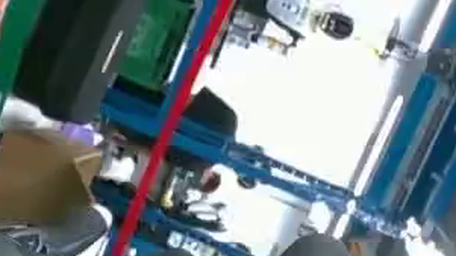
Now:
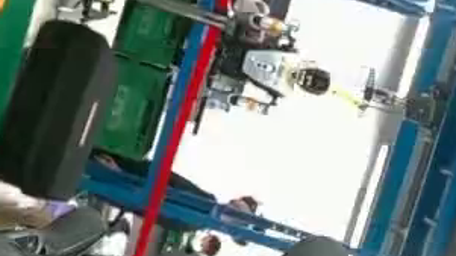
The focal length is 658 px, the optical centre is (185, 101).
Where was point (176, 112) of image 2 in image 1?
[196, 45]
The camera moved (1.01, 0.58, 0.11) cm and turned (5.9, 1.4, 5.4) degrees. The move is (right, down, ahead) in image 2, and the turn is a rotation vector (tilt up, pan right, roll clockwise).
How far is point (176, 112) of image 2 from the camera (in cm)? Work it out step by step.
Match in image 1: (196, 45)
Lens distortion: small
Corrected for the turn = (196, 45) rotated by (-5.9, -1.4, -5.4) degrees = (178, 113)
Parallax in x = 178 - 176 = 2 px, too small to triangulate
Depth ≈ 310.5 cm
